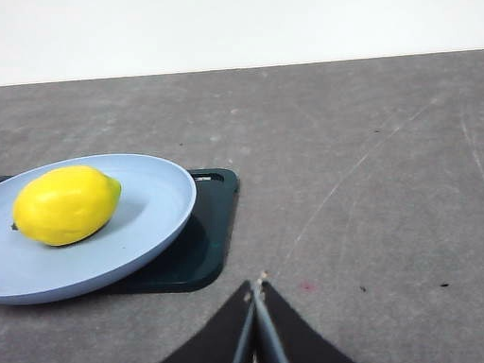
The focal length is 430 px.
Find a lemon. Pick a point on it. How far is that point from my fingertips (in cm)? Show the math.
Where the fingertips would meet: pixel (258, 311), depth ≈ 12.3 cm
Lemon: pixel (65, 204), depth ≈ 31.1 cm
Forward = object depth − fingertip depth = 31.1 − 12.3 = 18.8 cm
Right of the fingertips ≈ -13.9 cm
Down from the fingertips ≈ -3.3 cm
Total distance = √(forward² + right² + down²) = √(18.8² + (-13.9)² + (-3.3)²) = 23.6 cm
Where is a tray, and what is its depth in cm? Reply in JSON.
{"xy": [196, 244], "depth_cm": 33.3}
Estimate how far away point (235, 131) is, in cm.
51.7
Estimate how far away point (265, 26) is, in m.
0.695
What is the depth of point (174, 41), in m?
0.713
